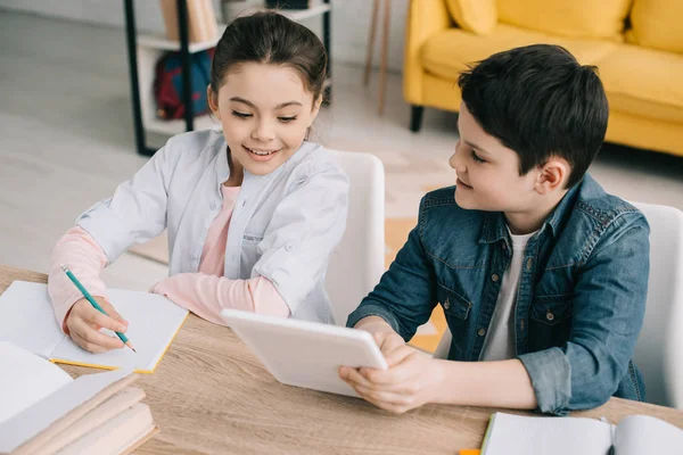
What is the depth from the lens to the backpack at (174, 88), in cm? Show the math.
Edges: (177, 52), (177, 119)
Physical span across the line of sight ~ 31.7 cm
Apparent span = 119 - 52 = 67 px
Focal length ~ 750 px
Distance from the camera = focal length * physical span / apparent span = 750 * 31.7 / 67 = 354.9 cm
